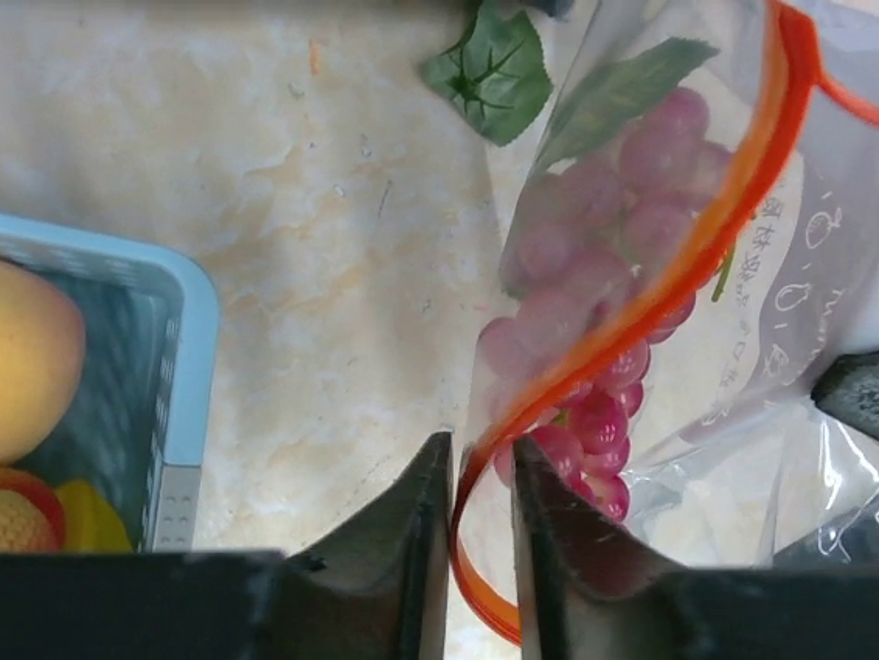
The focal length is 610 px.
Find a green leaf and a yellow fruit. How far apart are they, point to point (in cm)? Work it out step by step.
Green leaf: at (491, 76), depth ≈ 31.0 cm
Yellow fruit: at (28, 325), depth ≈ 18.4 cm
Gap in the image plane ≈ 19.9 cm
Depth gap = 31.0 − 18.4 = 12.6 cm
Total distance = √(gap in the image plane² + depth gap²) = √(19.9² + 12.6²) = 23.6 cm
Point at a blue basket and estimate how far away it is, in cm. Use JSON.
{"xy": [132, 434], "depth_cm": 25.0}
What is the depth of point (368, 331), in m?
0.29
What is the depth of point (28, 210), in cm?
23.2
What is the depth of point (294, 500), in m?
0.28
